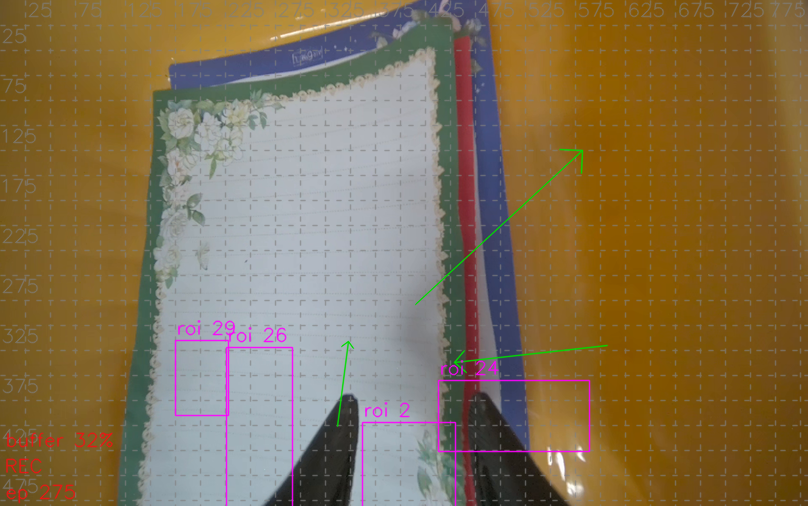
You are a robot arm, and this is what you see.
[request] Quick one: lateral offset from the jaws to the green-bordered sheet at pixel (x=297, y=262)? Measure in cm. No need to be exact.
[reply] Laterally, the green-bordered sheet at pixel (x=297, y=262) lies away from the gripper tips by 5 centimeters to the left.
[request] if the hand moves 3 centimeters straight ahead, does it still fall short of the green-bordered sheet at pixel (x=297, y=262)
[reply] Yes.
